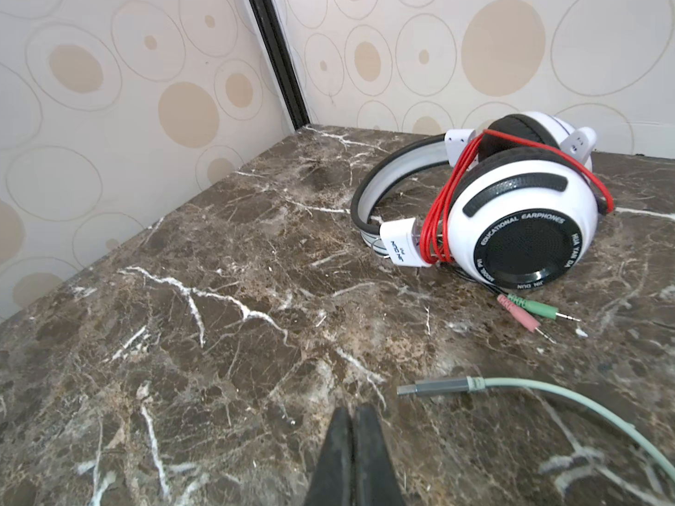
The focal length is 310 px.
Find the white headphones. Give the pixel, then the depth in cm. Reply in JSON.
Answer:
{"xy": [522, 220], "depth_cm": 18.9}

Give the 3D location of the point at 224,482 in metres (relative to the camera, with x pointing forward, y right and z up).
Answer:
(0.210, -0.073, -0.140)

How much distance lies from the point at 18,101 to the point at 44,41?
0.273ft

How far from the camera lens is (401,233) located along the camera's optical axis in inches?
10.10

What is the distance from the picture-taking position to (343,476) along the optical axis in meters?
0.067

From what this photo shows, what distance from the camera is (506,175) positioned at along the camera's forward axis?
0.636 feet

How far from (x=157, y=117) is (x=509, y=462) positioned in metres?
0.639

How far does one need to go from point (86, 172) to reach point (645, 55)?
73.8 centimetres

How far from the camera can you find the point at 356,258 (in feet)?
1.065

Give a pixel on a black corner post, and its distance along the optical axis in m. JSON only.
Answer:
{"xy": [277, 52], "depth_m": 0.626}

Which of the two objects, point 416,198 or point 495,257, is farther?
point 416,198

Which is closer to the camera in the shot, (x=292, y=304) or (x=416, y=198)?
(x=292, y=304)

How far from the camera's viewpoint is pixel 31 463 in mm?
266

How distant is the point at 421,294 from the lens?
0.268 meters

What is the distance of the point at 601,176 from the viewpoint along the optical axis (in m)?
0.304

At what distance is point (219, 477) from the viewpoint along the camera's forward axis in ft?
0.700

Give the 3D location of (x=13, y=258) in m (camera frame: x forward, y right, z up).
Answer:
(0.474, -0.464, -0.006)

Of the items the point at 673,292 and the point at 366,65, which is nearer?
the point at 673,292

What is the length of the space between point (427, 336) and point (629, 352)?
126mm
